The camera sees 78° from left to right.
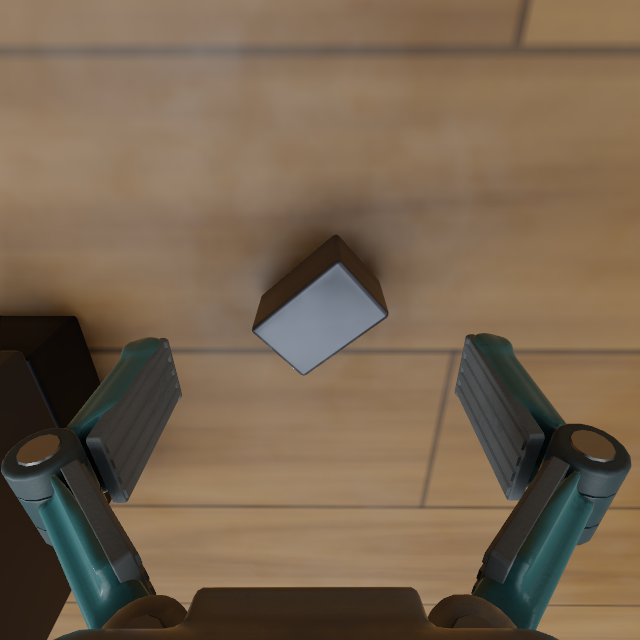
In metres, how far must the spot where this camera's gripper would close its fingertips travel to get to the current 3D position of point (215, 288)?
0.065

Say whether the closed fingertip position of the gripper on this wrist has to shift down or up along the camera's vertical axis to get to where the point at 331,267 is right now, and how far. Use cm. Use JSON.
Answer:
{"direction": "up", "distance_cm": 3.3}

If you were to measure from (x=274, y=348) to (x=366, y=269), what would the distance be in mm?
49

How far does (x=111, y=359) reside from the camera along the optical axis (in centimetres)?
19.2

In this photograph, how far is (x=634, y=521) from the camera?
10.03 inches

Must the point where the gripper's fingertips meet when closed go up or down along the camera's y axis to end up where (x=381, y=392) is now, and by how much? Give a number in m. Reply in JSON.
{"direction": "down", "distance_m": 0.022}

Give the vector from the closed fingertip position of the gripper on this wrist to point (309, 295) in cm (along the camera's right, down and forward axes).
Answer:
(-0.3, -2.4, 0.5)

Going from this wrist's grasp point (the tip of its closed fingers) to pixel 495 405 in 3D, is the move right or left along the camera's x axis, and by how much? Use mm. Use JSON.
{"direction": "right", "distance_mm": 48}

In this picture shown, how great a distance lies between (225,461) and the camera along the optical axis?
22.8 centimetres

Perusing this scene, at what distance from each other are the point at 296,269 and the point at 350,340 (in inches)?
1.46

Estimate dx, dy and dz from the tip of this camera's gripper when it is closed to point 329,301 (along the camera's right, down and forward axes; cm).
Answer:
(0.4, -2.2, 0.6)

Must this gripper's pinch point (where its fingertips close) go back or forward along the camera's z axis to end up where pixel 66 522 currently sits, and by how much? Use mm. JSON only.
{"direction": "back", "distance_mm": 55}

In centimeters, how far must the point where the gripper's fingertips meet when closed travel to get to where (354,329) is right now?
2.2

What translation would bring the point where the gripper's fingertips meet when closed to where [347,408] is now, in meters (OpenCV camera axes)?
(0.015, 0.031, 0.072)

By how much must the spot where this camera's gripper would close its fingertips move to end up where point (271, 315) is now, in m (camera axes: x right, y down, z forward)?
(-0.017, -0.017, 0.010)

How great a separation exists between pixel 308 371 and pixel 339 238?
0.054 metres

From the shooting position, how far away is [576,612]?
1.033 ft

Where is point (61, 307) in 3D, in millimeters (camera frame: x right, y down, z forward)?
(-116, -6, 178)

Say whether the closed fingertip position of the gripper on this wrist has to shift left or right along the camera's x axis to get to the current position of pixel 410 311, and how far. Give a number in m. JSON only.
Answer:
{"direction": "right", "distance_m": 0.042}

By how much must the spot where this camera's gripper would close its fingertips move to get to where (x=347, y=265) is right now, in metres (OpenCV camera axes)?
(0.011, -0.034, 0.002)
